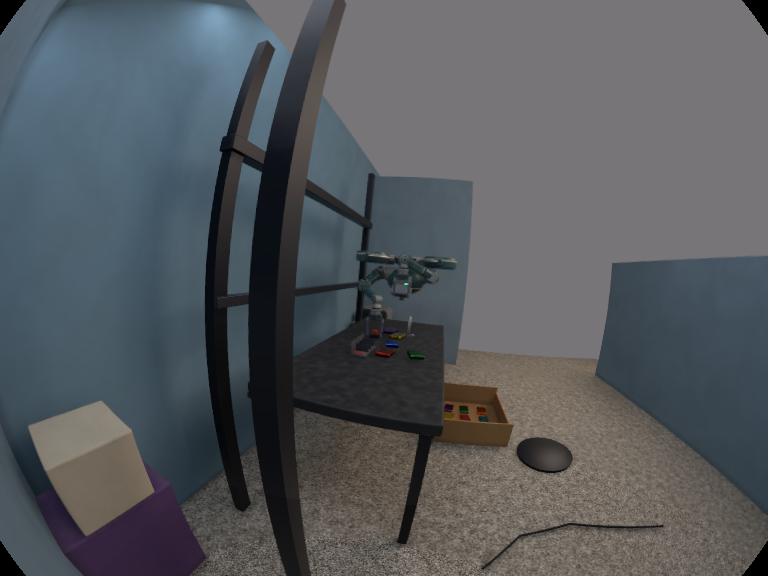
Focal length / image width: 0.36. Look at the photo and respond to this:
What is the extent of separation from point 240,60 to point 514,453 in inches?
113.73

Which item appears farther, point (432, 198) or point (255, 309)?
point (432, 198)

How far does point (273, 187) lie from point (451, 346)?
134.10 inches

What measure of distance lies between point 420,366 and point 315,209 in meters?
1.443

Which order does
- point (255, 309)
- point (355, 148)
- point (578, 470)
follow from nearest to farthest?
point (255, 309)
point (578, 470)
point (355, 148)

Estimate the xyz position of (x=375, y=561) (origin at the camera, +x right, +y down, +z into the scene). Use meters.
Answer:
(-0.035, 1.130, 0.745)

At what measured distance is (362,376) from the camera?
112.7cm

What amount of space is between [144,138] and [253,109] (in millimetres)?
434

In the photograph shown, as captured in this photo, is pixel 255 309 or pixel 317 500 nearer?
pixel 255 309

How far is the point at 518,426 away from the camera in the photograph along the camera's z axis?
1918 mm

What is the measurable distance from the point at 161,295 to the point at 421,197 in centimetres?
323.0

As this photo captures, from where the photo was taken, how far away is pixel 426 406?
2.932ft

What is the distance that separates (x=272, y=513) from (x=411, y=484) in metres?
0.542

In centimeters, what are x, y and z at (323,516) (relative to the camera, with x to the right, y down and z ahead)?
(-28.9, 109.0, 98.4)

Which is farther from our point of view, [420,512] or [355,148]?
[355,148]

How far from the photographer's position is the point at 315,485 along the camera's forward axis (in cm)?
120.2

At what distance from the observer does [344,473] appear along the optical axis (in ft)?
4.401

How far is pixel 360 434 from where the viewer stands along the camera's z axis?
1.785m

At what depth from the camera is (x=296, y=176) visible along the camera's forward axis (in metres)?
0.431

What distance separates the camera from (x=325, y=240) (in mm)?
2329

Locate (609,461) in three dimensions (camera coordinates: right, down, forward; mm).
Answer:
(1616, 1243, 1233)

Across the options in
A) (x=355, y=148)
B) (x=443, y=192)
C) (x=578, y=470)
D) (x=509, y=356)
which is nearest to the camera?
(x=578, y=470)

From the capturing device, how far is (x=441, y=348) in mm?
1670
